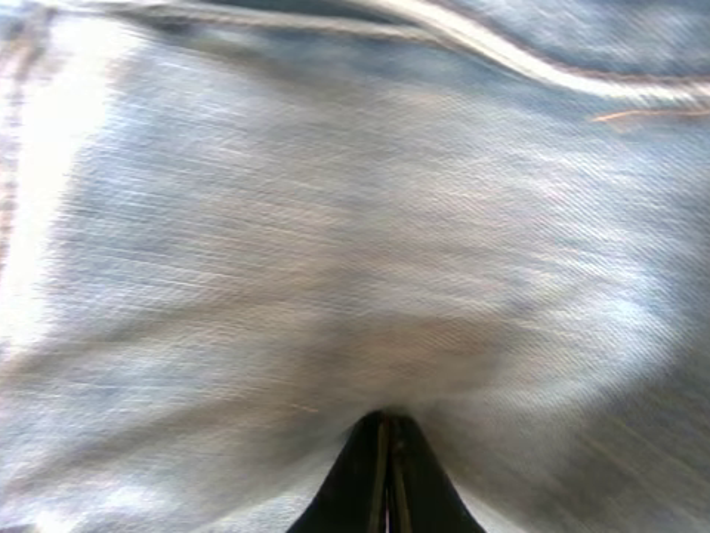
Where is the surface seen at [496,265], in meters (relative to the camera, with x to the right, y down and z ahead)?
(0.028, 0.000, 0.093)

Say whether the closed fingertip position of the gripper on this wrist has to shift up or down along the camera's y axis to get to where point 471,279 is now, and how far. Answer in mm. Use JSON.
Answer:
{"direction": "up", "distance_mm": 31}

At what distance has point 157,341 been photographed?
105 mm

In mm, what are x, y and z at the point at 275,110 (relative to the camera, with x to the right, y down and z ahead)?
(-15, -30, 93)

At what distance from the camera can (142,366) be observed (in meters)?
0.107

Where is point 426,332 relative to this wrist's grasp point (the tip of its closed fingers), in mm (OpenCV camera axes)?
(9, -20, 3)

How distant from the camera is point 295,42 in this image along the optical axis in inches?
3.55

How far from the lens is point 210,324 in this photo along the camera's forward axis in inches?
4.06

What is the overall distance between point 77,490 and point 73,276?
51mm

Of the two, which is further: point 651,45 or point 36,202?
point 36,202

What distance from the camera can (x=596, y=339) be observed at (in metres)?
0.094

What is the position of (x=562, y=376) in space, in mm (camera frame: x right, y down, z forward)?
(42, 22, 94)

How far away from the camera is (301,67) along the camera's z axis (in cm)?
9.1

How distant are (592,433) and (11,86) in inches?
5.35

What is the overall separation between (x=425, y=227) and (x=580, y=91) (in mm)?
38

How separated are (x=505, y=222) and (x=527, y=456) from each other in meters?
0.049

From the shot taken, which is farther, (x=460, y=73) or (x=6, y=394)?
(x=6, y=394)

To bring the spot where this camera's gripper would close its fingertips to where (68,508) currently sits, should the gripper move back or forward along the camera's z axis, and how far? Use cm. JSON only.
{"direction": "forward", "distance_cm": 2.1}

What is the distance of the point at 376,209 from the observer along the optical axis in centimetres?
9.4

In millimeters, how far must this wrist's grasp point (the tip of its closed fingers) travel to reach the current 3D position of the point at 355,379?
13

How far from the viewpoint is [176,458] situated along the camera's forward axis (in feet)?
0.361

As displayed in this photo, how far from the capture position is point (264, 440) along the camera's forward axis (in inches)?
4.20

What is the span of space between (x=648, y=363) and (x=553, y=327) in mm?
21
